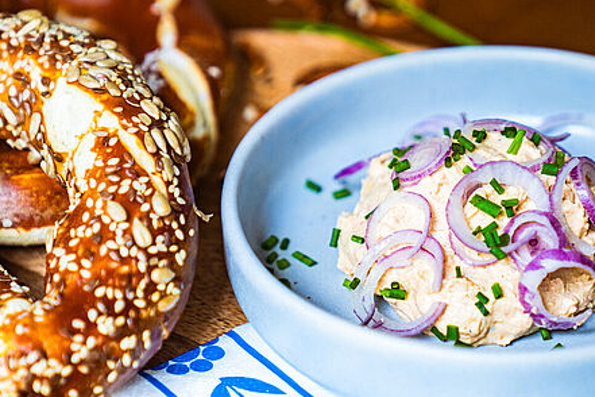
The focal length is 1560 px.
I'm about to grab the sliced red onion at pixel (485,178). How wide is it, in cm?
=> 3.1
What's the distance to the sliced red onion at pixel (485,178) from the camera position, in cm?
=> 50.6
